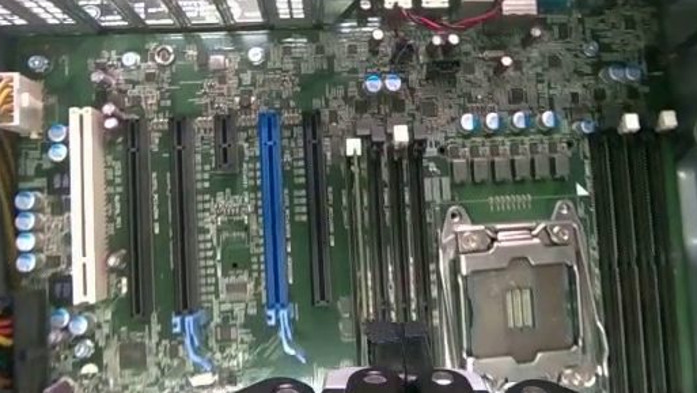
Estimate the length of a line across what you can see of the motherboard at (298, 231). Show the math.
Real size: about 27.2 cm
Endpoints: (19, 248), (596, 213)
Apparent size = sqrt((596 - 19)^2 + (248 - 213)^2) = 578 px
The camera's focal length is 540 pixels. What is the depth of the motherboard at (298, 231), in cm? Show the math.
Depth = focal length * real size / apparent size = 540 * 27.2 / 578 = 25.4 cm
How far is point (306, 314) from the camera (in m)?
0.253
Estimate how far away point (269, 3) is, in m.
0.230
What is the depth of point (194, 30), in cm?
25.8
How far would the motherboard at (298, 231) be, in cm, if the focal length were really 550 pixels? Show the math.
Depth = focal length * real size / apparent size = 550 * 27.2 / 578 = 25.9 cm
